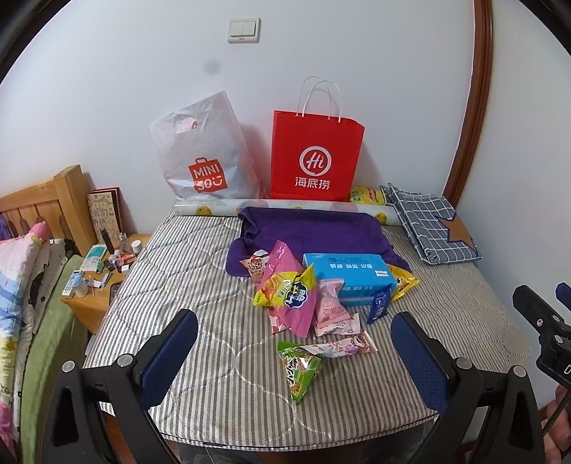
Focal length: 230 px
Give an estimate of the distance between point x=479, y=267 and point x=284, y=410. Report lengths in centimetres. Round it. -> 79 cm
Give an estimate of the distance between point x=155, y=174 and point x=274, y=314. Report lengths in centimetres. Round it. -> 65 cm
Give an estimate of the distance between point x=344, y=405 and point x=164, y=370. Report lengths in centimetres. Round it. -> 27 cm
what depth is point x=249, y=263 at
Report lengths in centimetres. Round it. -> 36 cm
